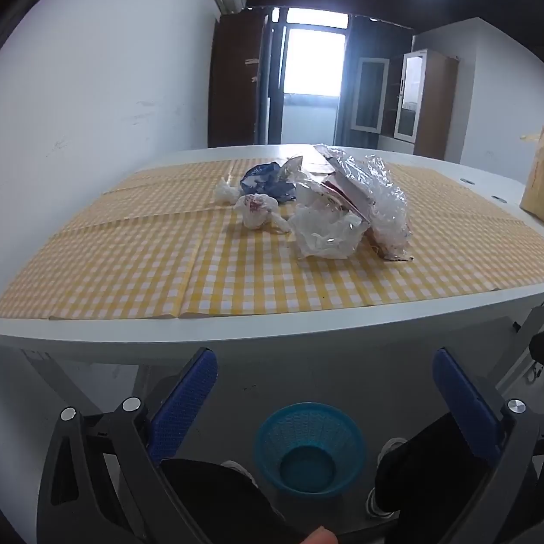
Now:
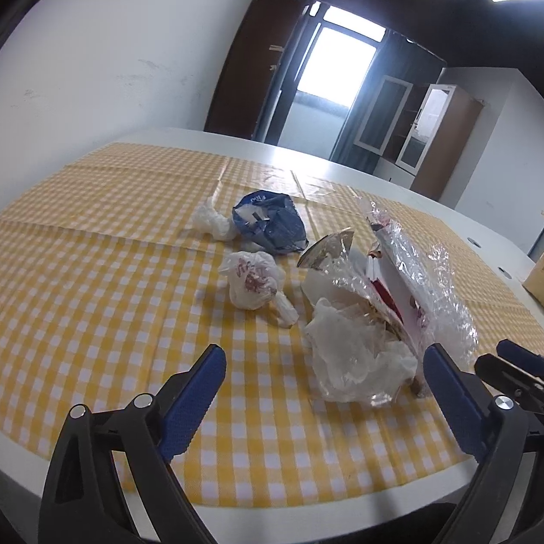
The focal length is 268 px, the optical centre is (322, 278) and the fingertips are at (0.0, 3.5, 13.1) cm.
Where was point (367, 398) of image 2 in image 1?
[335, 253]
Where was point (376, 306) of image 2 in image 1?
[330, 196]
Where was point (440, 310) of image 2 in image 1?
[383, 196]
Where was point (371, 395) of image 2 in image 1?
[337, 250]
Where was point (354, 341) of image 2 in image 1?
[323, 222]
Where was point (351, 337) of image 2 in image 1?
[320, 220]
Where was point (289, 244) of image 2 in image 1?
[283, 194]
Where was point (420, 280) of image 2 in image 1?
[365, 181]
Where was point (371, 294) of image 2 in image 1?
[324, 189]
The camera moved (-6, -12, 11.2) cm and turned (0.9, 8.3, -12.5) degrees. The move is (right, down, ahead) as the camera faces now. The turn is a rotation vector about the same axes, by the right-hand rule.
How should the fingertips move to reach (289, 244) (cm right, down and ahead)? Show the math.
In image 1: (283, 194)
Lens distortion: too large to triangulate
Estimated depth ≈ 33.8 cm
Right of the camera = (x - centre x) × depth / focal length = (289 - 322) × 33.8 / 268 = -4.2 cm
Down from the camera = (y - centre y) × depth / focal length = (244 - 278) × 33.8 / 268 = -4.3 cm
From the fingertips = (right, down, depth) - fingertips = (-4.2, -4.3, 33.8) - (0.0, 3.5, 13.1) = (-4.2, -7.8, 20.7) cm
Between the fingers? no
